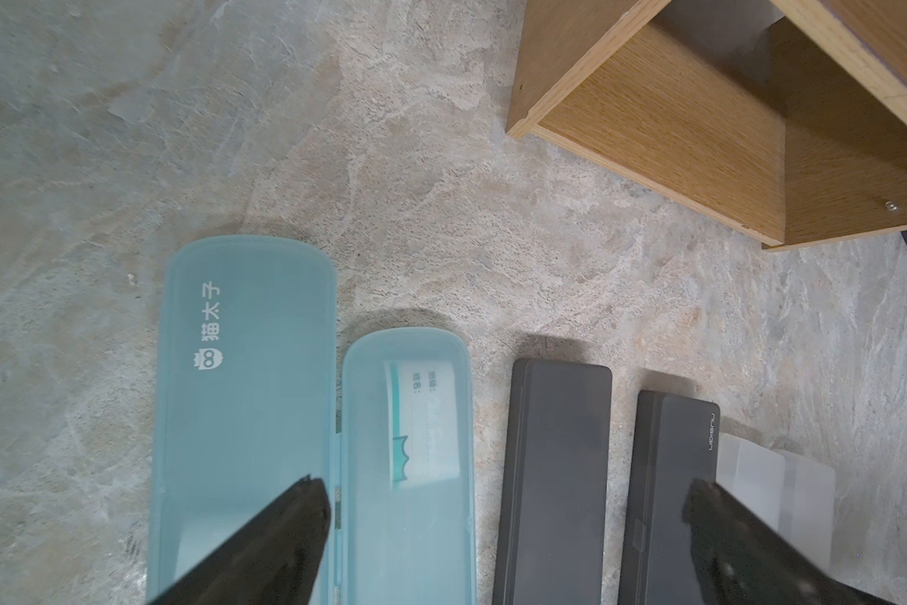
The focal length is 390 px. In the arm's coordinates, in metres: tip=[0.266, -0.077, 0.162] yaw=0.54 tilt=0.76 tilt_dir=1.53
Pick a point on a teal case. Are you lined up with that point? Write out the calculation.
Teal case: pixel (247, 432)
Where the gripper would land if lowered vertically: (394, 403)
Offset right in the picture ≈ -0.067 m
Offset up in the picture ≈ -0.007 m
Picture right, in the arm's axes = (cos(yaw), sin(yaw)) = (cos(0.54), sin(0.54)) = (0.858, 0.514)
Picture up, in the arm's axes = (-sin(yaw), cos(yaw)) = (-0.514, 0.858)
Move = offset right × picture right + offset up × picture up = -0.067 × (0.858, 0.514) + (-0.007) × (-0.514, 0.858) = (-0.054, -0.040) m
Target = tip + move = (0.266, -0.077) + (-0.054, -0.040) = (0.212, -0.117) m
Distance to move = √((-0.054)² + (-0.040)²) = 0.067 m
Lined up (within 0.02 m)? 0.067 ≥ 0.02, so no
